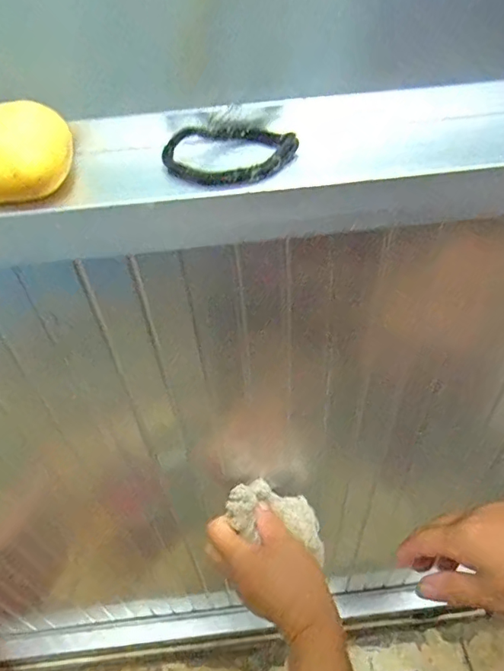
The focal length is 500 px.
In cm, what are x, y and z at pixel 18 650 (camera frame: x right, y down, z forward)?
(-34.0, 46.0, 72.3)

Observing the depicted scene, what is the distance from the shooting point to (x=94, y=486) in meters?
0.805

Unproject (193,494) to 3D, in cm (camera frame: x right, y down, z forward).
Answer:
(-10.4, 28.5, 88.6)

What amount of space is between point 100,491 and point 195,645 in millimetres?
274

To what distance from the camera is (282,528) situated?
43.0 centimetres

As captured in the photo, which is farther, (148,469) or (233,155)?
(148,469)

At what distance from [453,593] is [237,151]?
31.8 cm

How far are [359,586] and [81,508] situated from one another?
1.488 feet

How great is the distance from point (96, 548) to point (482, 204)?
2.800 feet

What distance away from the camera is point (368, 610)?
0.730 m

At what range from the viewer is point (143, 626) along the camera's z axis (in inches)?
28.51

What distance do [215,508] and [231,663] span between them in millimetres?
239

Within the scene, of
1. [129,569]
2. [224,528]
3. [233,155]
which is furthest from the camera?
[129,569]

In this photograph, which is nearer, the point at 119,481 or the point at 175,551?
the point at 119,481

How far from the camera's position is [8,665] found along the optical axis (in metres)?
0.728

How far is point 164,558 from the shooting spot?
934mm

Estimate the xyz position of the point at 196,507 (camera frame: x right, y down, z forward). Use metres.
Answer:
(-0.102, 0.312, 0.901)

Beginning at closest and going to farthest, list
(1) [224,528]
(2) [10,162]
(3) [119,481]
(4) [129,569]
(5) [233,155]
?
(2) [10,162]
(5) [233,155]
(1) [224,528]
(3) [119,481]
(4) [129,569]

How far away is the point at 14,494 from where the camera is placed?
2.425 feet

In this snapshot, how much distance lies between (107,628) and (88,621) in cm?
3.0

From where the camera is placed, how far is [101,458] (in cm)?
78.0

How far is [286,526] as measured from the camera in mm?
445

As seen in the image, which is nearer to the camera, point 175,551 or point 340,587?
point 340,587
